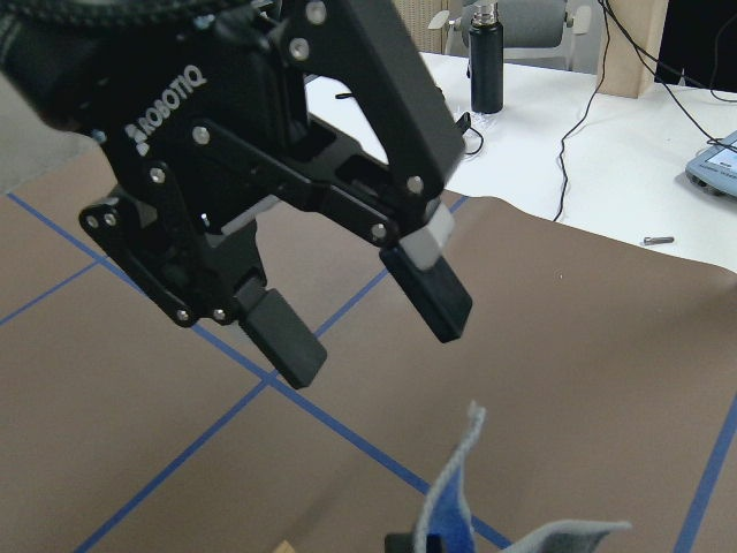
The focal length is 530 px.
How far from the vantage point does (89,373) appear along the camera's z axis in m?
0.645

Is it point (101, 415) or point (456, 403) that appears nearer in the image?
point (456, 403)

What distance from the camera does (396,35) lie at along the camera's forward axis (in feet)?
0.523

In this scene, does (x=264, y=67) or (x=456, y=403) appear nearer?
(x=264, y=67)

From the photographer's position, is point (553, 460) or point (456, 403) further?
point (456, 403)

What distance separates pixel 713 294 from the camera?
0.581m

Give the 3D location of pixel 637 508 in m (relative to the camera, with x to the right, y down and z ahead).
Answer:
(0.217, 0.189, 0.430)

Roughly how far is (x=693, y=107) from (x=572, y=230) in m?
0.609

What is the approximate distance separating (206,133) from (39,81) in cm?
5.7

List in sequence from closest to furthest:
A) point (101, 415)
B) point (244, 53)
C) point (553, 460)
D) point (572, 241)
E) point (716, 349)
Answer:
point (244, 53) < point (553, 460) < point (716, 349) < point (101, 415) < point (572, 241)

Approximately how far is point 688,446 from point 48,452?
62.9cm

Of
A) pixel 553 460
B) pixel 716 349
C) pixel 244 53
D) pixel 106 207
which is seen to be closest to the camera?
pixel 244 53

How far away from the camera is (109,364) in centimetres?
65.1

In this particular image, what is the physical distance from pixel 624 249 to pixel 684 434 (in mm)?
256

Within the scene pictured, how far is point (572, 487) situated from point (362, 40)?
0.426 m

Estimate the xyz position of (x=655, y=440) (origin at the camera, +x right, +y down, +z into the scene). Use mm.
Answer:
(253, 147, 470)

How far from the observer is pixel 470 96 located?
4.129ft

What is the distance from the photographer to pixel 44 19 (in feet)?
0.534

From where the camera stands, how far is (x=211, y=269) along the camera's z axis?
7.95 inches

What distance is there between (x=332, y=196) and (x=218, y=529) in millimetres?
408

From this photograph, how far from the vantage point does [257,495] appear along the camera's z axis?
49.2 cm

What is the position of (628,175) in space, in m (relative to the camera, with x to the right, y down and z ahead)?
(0.455, -0.175, 0.937)

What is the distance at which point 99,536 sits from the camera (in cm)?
48.7
